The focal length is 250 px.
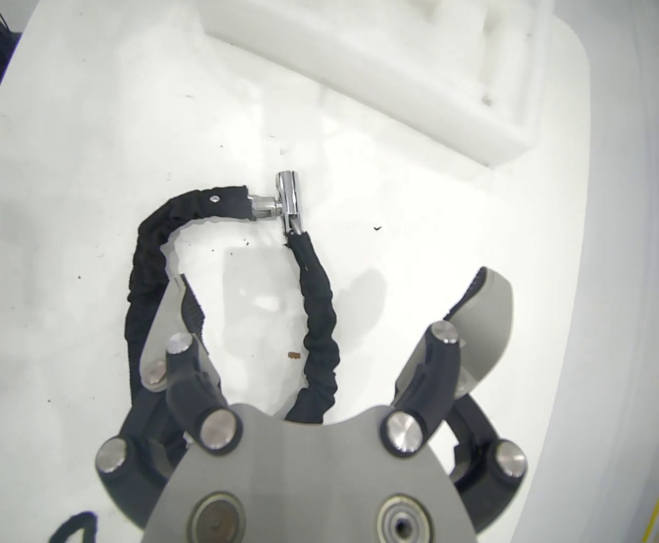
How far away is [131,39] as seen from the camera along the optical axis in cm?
18.6

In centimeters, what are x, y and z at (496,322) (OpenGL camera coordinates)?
(6.0, -2.0, -8.1)

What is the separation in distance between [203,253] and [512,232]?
11.89 inches

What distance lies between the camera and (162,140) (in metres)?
0.19

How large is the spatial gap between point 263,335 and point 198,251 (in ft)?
0.28

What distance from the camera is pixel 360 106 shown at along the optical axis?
22.0 centimetres

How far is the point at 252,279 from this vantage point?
0.20 m

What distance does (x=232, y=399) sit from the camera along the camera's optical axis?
199 millimetres

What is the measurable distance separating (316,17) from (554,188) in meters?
0.30

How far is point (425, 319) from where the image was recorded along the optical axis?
23.1 cm

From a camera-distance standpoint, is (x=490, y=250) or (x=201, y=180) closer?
(x=201, y=180)

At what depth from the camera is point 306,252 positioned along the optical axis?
0.625ft

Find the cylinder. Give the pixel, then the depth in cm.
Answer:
(287, 199), 19.5 cm

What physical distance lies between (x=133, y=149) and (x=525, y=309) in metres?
0.40

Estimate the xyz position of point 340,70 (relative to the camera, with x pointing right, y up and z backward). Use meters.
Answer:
(0.017, 0.156, -0.192)

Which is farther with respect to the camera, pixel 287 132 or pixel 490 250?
pixel 490 250

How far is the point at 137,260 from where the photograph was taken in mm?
173
